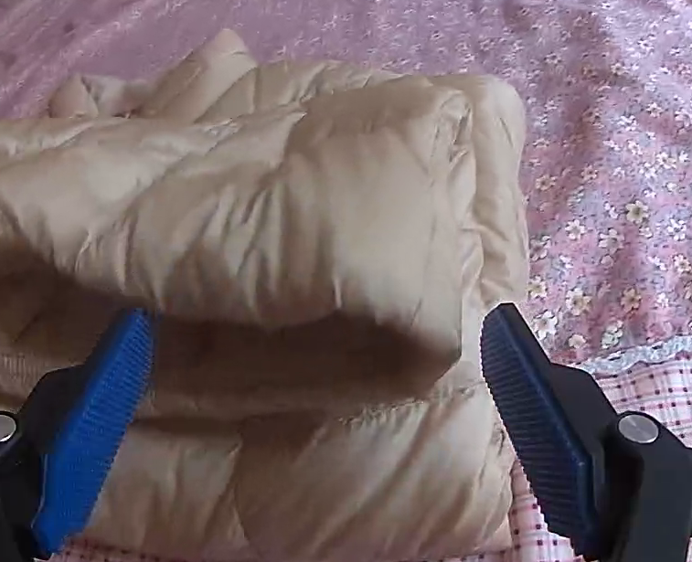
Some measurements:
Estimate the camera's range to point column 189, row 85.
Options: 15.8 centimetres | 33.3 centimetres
33.3 centimetres
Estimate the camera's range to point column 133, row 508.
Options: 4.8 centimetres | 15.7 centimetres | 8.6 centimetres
15.7 centimetres
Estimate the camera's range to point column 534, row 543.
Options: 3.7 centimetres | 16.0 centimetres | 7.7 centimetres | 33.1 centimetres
16.0 centimetres
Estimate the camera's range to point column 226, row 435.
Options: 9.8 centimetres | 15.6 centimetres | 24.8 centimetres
15.6 centimetres
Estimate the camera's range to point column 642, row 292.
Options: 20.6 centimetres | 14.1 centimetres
20.6 centimetres
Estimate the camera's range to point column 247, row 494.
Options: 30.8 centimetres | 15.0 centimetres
15.0 centimetres
